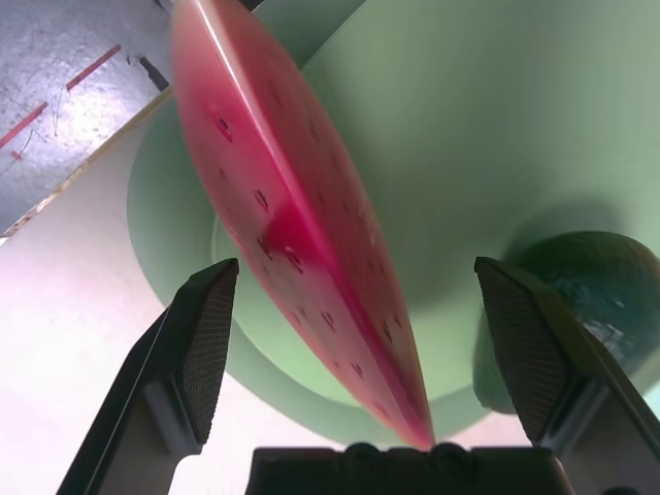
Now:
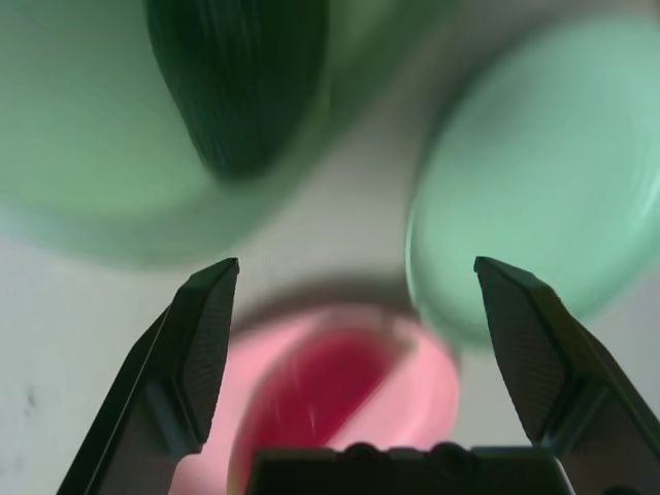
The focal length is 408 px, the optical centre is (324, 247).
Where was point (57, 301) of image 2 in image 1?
hidden
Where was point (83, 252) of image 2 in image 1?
[317, 428]
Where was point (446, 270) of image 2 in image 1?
hidden
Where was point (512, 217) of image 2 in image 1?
out of view
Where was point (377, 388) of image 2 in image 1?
out of view
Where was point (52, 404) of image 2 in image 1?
out of view
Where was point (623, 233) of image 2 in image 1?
out of view
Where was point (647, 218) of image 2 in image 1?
out of view
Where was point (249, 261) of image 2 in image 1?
hidden
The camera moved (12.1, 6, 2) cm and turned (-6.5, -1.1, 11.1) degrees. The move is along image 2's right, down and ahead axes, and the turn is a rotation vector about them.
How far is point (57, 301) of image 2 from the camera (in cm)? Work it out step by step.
Same point in image 1: hidden, so can't triangulate
Depth by eye ≈ 18.4 cm
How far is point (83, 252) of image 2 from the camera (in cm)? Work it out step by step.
Same point in image 1: (317, 428)
Lens distortion: small
With the camera's turn undone = (317, 428) rotated by (6.5, 1.1, -11.1) degrees = (354, 373)
Disparity in x = 354 - 83 = 271 px
Pixels from centre = 354 - 324 = 30 px
Depth = (focal length × move right - pixels from centre × move ahead) / disparity = (408 × 12.1 - 30 × 2) / 271 = (4936.8 - 60) / 271 = 4876.8 / 271 = 18.0 cm
